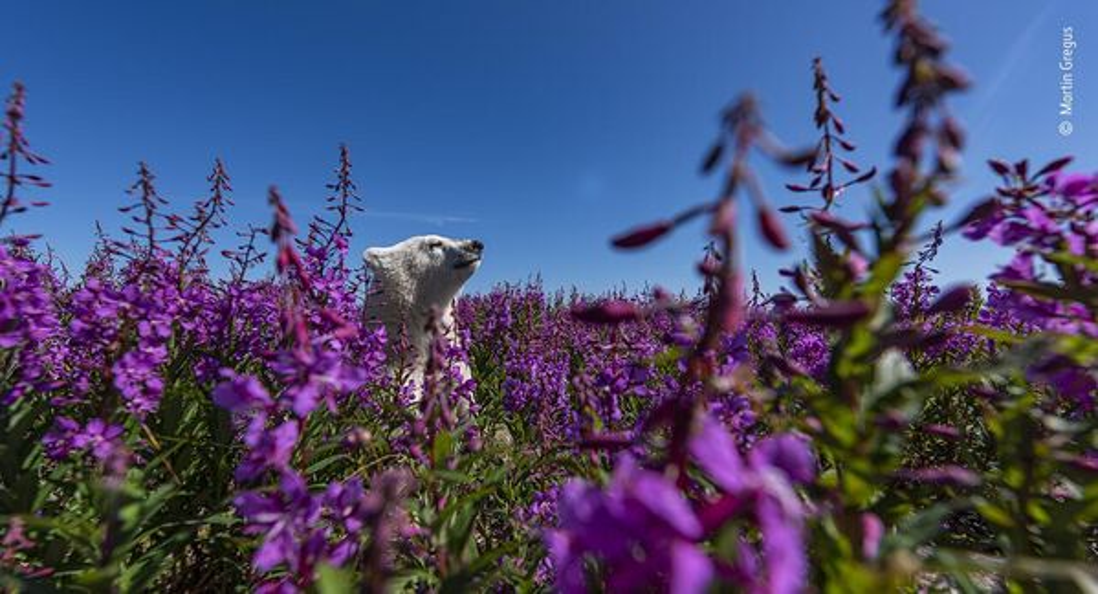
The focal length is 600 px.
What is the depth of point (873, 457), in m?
0.41
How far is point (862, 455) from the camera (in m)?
0.41
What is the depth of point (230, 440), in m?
0.76
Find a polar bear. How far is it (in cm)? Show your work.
Location: (418, 292)
Edges: (393, 356), (439, 237)
Apparent size = √((439 - 393)² + (356 - 237)²) = 128 px
True size ≈ 32.0 cm
Distance from the camera = focal length × true size / apparent size = 600 × 32.0 / 128 = 150.0 cm
